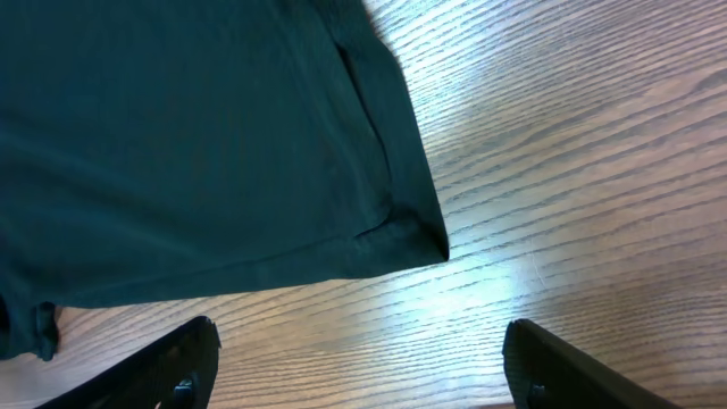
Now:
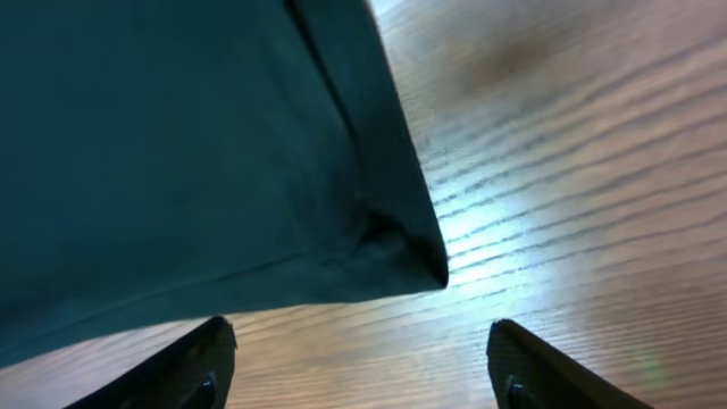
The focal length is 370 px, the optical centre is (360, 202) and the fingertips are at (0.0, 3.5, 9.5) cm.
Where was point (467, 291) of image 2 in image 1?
[447, 283]
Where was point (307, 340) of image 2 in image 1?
[318, 324]
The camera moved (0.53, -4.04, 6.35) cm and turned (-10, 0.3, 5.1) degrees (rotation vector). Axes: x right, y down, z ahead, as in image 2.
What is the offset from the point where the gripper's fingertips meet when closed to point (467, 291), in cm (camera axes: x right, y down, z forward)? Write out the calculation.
Same point in image 1: (447, 283)
Lens distortion: small
With the camera's turn undone = (447, 283) rotated by (10, -0.3, -5.1) degrees = (447, 209)
Shift in y = 209 - 291 = -82 px
Pixels from centre = 209 - 202 = 7 px
Depth = (focal length * move down - pixels from centre * move ahead) / shift = (370 * (-4.04) - 7 * 6.35) / (-82) = (-1494.8 - 44.45) / (-82) = -1539.25 / (-82) = 18.8 cm
Right of the camera = (x - centre x) * depth / focal length = (467 - 360) * 18.8 / 370 = 5.4 cm
Down from the camera = (y - centre y) * depth / focal length = (291 - 202) * 18.8 / 370 = 4.5 cm
From the fingertips = (right, down, depth) - fingertips = (5.4, 4.5, 18.8) - (0.0, 3.5, 9.5) = (5.4, 1.0, 9.3) cm
If I closed now, would that point be between the fingertips? no
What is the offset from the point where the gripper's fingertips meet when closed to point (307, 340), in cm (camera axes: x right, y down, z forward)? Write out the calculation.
Same point in image 1: (318, 324)
Lens distortion: small
With the camera's turn undone = (318, 324) rotated by (10, -0.3, -5.1) degrees = (326, 259)
Shift in y = 259 - 340 = -81 px
Pixels from centre = 259 - 202 = 57 px
Depth = (focal length * move down - pixels from centre * move ahead) / shift = (370 * (-4.04) - 57 * 6.35) / (-81) = (-1494.8 - 361.95) / (-81) = -1856.75 / (-81) = 22.9 cm
Right of the camera = (x - centre x) * depth / focal length = (307 - 360) * 22.9 / 370 = -3.3 cm
Down from the camera = (y - centre y) * depth / focal length = (340 - 202) * 22.9 / 370 = 8.5 cm
From the fingertips = (right, down, depth) - fingertips = (-3.3, 8.5, 22.9) - (0.0, 3.5, 9.5) = (-3.3, 5.0, 13.4) cm
If I closed now, would that point be between the fingertips? no
